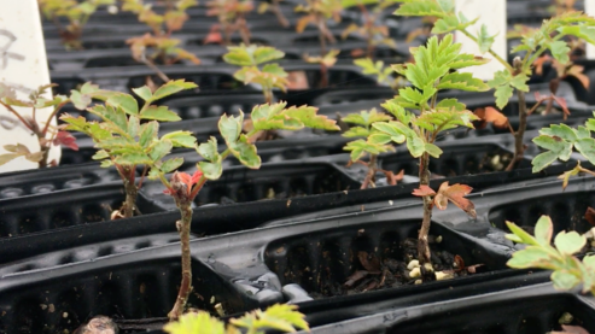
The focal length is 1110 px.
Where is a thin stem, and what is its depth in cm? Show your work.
Pixel: (184, 259)
Endpoints: (178, 318), (187, 201)
Apparent span = √((187 - 178)² + (318 - 201)²) = 117 px
Actual span ≈ 2.4 cm
Distance = focal length × actual span / apparent span = 1110 × 2.4 / 117 = 22.8 cm
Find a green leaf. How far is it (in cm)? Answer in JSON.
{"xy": [199, 333], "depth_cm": 17.7}
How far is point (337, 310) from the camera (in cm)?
22.0
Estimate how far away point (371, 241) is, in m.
0.274
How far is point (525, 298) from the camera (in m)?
0.227
